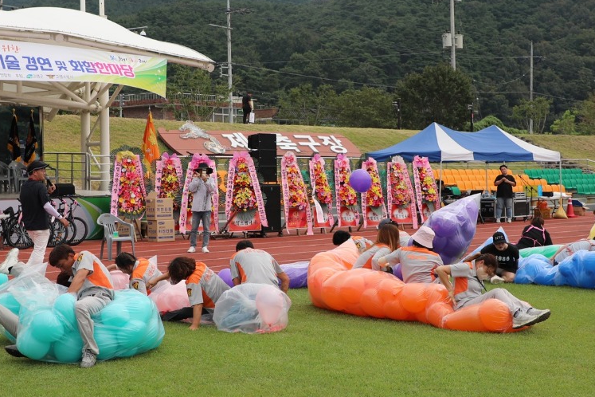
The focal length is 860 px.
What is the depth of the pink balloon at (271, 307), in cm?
815.6
